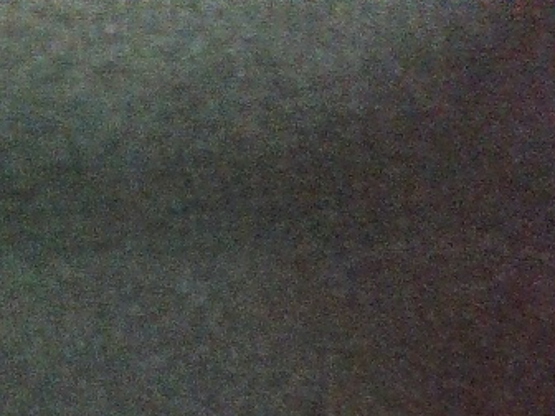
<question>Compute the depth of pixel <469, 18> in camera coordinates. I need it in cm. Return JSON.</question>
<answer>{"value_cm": 8.7}</answer>
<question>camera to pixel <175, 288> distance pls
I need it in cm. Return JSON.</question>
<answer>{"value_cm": 8.5}</answer>
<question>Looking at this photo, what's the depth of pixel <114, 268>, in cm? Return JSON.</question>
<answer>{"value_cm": 8.5}</answer>
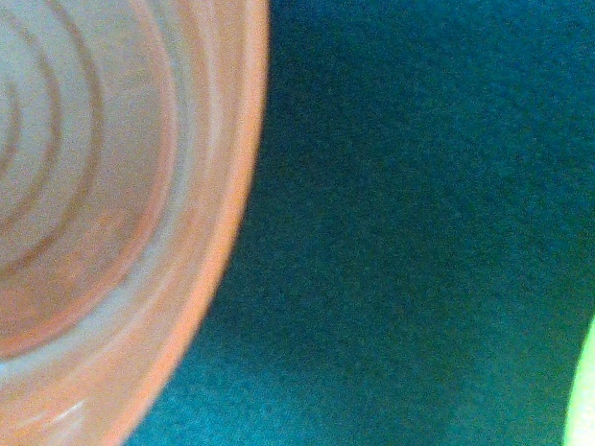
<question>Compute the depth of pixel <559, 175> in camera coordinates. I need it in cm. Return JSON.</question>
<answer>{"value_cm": 9.9}</answer>
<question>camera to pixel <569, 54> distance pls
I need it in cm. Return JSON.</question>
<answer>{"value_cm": 9.8}</answer>
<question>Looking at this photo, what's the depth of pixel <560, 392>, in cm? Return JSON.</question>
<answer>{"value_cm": 9.9}</answer>
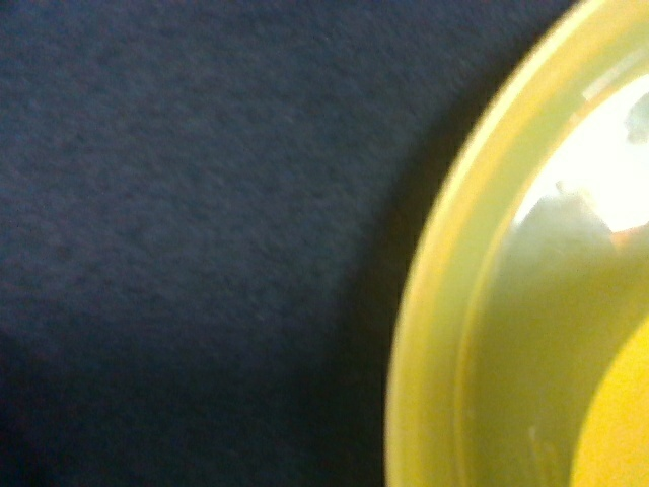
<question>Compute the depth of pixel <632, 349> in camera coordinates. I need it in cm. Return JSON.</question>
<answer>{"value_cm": 11.7}</answer>
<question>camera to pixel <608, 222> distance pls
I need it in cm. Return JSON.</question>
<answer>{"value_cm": 11.7}</answer>
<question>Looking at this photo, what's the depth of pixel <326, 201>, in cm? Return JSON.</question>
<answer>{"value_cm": 11.9}</answer>
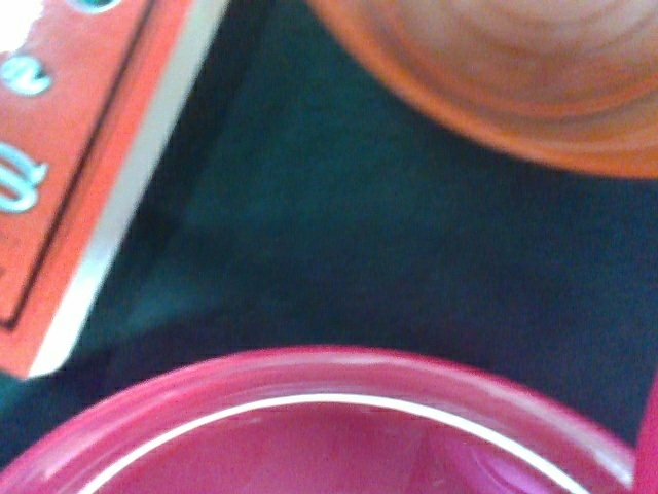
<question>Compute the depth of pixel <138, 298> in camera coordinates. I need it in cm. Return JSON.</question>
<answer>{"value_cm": 14.1}</answer>
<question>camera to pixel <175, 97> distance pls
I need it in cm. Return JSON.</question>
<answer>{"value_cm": 13.7}</answer>
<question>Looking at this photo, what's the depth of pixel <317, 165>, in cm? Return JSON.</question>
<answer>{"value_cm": 14.0}</answer>
